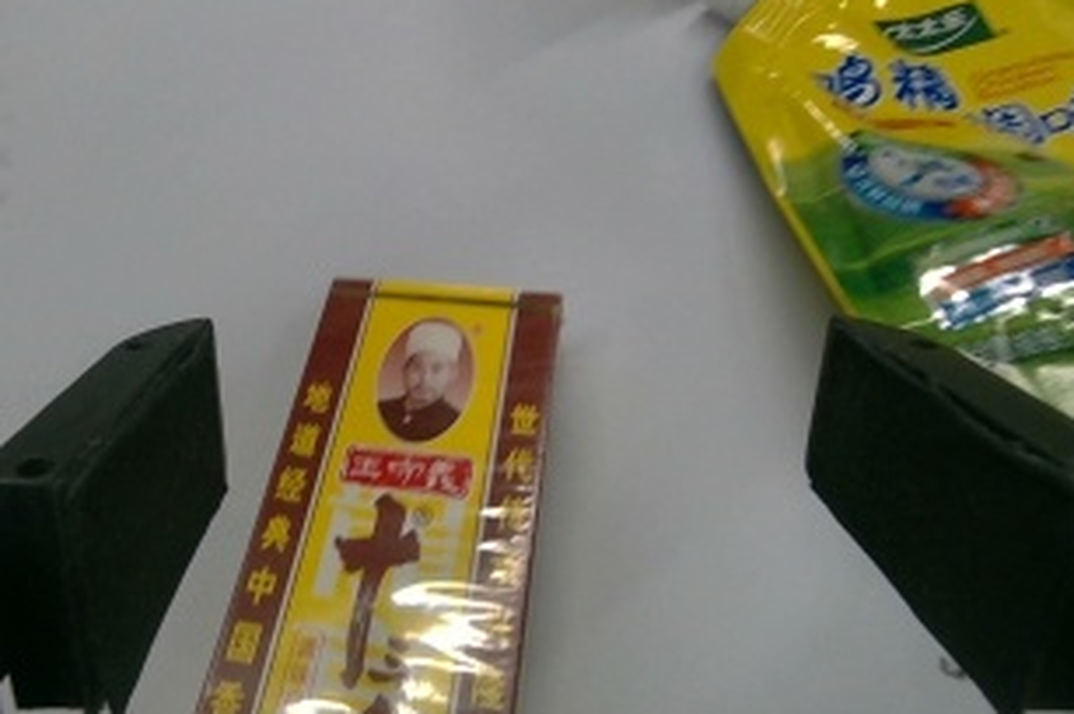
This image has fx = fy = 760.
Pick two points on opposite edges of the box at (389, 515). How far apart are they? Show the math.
Physical size ≈ 5.6 cm
Edges: (265, 501), (533, 532)
Size in pixels = sqrt((533 - 265)^2 + (532 - 501)^2) = 270 px
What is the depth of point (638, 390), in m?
0.193
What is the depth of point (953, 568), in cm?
7.3
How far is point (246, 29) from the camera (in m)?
0.303
